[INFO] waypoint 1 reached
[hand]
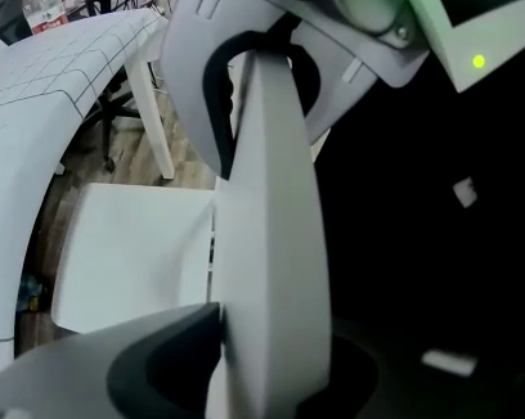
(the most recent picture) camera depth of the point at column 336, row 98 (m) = 0.107
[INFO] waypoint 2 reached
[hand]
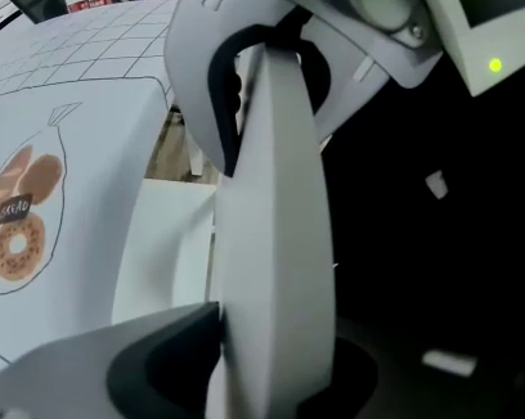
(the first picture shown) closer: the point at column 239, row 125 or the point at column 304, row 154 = point at column 304, row 154
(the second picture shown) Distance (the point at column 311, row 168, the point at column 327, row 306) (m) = 0.042
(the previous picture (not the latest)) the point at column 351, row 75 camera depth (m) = 0.097
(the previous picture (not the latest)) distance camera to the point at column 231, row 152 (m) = 0.121
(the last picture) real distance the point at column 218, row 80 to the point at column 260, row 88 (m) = 0.019
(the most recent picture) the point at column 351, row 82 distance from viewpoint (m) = 0.078
